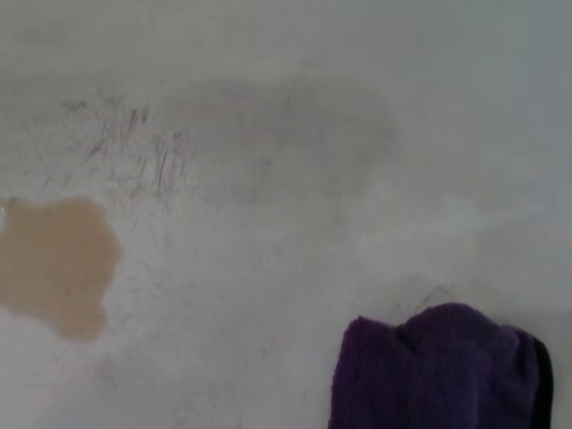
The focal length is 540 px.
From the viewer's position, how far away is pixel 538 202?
244 mm

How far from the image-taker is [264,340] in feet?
0.73

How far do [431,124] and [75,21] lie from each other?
0.20m

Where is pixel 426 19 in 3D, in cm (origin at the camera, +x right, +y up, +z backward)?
(7.1, 10.4, -29.0)

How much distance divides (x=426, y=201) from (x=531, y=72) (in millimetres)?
92

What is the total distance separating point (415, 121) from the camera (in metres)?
0.26

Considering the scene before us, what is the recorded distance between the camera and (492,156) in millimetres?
254

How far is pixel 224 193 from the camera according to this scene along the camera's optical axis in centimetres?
25.0

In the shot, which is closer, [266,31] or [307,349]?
[307,349]

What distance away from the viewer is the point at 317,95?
271 millimetres

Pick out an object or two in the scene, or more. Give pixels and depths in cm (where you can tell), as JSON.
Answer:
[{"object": "rag", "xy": [439, 371]}, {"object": "tan blotch", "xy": [59, 263], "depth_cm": 23.9}]

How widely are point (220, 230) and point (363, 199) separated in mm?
66

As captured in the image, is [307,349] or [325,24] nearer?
[307,349]

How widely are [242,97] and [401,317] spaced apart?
0.13 meters

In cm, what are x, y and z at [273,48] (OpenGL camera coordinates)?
(-1.0, 8.8, -28.5)

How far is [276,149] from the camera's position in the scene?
0.850ft

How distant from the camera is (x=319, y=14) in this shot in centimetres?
29.3

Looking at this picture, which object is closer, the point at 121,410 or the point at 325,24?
the point at 121,410
